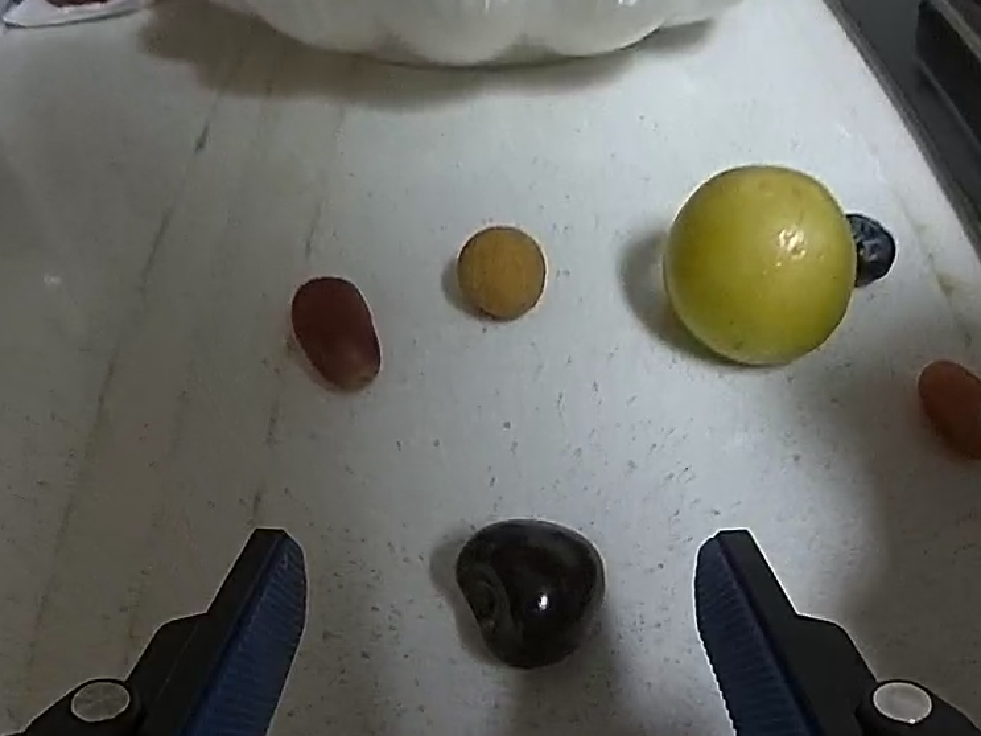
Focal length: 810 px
(1) Which of the small yellow fruit at x=497, y=264 or the green fruit at x=761, y=246 would leave less free room in a box after being packed?
Solution: the green fruit
(2) Of the small yellow fruit at x=497, y=264 and the green fruit at x=761, y=246, how many sit further right in the photo than the green fruit at x=761, y=246: one or none?
Solution: none
(3) Suppose the robot's fingers can barely span the green fruit at x=761, y=246. Would they span the small yellow fruit at x=497, y=264?
Solution: yes
(4) Which way, rightward or leftward in the camera's view, must the small yellow fruit at x=497, y=264 be slid to knock into the green fruit at x=761, y=246?
Solution: rightward
